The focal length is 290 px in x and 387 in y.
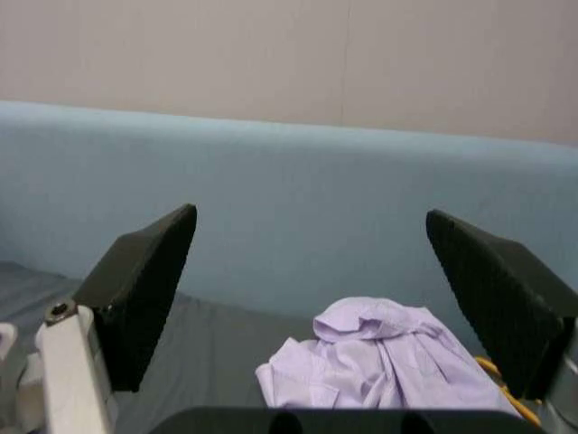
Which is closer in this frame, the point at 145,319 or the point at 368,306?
the point at 145,319

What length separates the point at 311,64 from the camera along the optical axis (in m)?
0.809

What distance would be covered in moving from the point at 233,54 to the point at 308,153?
0.321 metres

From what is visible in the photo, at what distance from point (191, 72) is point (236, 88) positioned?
5.52 inches

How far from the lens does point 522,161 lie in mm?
675

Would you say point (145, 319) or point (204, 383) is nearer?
point (145, 319)

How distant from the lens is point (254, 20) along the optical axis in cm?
80.0

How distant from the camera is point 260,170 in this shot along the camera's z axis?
0.762 m

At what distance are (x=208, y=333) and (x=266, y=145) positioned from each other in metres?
0.371

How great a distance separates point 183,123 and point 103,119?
0.240 metres

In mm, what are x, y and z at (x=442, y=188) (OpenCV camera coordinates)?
(375, -54, 701)

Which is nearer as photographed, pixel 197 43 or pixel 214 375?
pixel 214 375

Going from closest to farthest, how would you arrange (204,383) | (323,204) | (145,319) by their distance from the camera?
(145,319), (204,383), (323,204)

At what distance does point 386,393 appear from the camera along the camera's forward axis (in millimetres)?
454

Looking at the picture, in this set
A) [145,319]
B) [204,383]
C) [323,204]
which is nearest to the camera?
[145,319]

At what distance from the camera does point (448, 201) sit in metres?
0.703

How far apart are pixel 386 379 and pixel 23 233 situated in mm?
1094

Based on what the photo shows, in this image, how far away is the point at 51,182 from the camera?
863mm

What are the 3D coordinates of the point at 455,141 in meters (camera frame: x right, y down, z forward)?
(0.417, -0.141, 0.716)

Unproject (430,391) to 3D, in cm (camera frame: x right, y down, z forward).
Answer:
(22.2, 20.0, 44.8)

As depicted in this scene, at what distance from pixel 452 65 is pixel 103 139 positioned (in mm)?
953

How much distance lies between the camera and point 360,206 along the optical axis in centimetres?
73.7

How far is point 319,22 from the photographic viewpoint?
30.65 inches
